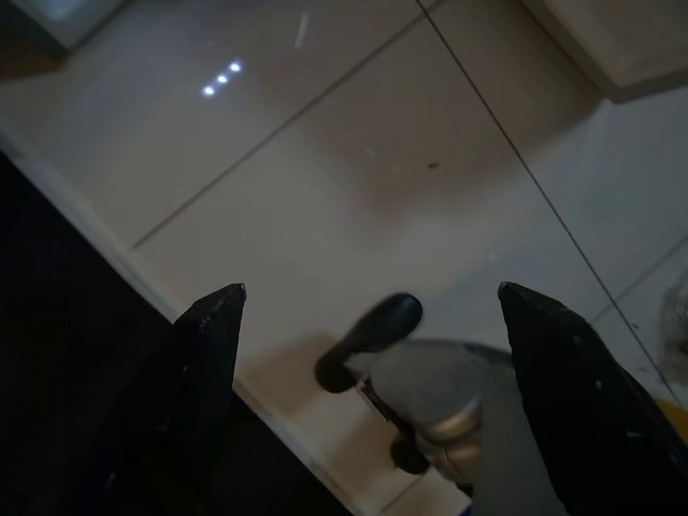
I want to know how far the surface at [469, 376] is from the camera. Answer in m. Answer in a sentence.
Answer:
The surface at [469, 376] is at a depth of 0.309 m.
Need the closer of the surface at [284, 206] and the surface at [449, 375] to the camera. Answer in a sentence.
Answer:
The surface at [284, 206] and the surface at [449, 375] differ in depth, and the closer of them is the surface at [449, 375].
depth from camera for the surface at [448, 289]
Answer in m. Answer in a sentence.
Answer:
The picture puts the surface at [448, 289] at a depth of 0.686 m.
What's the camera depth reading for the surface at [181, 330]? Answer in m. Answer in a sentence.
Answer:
The picture puts the surface at [181, 330] at a depth of 0.082 m.
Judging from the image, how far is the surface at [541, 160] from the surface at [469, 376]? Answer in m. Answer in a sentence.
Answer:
Taking depth into account, the surface at [541, 160] and the surface at [469, 376] are 0.504 m apart.
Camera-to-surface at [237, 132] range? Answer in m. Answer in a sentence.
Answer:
Measured from the camera, the surface at [237, 132] is 0.616 m away.
